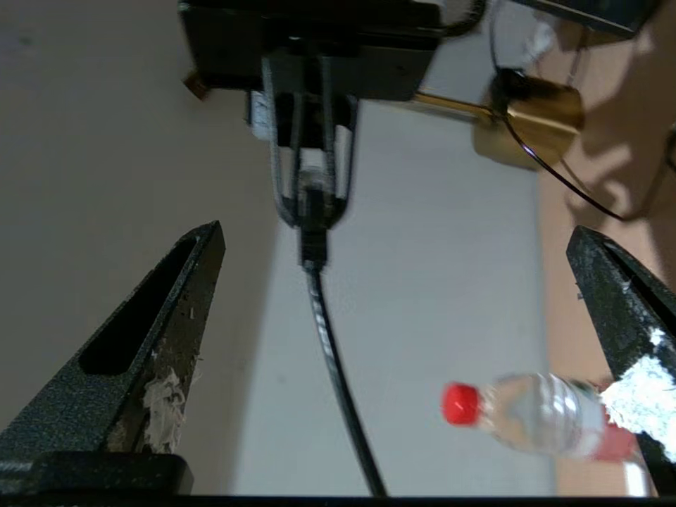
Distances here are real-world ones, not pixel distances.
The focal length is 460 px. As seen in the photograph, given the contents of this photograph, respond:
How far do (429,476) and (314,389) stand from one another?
16.2cm

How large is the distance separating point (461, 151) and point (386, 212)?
0.167 metres

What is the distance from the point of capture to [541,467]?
531mm

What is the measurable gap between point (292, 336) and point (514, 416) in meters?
0.282

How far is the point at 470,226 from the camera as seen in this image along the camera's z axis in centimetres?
64.1

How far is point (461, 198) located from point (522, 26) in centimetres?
39.8

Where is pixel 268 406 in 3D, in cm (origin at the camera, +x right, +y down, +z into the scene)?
(-7.7, 17.1, 51.0)

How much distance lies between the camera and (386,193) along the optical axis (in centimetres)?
64.1

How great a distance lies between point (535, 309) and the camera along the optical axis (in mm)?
606

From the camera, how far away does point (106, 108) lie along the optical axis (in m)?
0.610

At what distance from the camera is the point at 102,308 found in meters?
0.519

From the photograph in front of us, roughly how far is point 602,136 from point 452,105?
0.213 metres

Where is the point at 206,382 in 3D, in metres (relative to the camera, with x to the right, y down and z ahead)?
(-0.145, 0.143, 0.509)

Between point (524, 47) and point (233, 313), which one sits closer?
point (233, 313)

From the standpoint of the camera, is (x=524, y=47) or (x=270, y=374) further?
(x=524, y=47)

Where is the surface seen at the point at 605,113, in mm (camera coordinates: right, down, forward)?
(365, -191, 604)

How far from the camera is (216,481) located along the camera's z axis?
474 millimetres

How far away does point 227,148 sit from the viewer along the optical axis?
2.030 feet

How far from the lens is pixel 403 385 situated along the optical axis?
21.29 inches

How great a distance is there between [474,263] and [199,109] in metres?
0.432
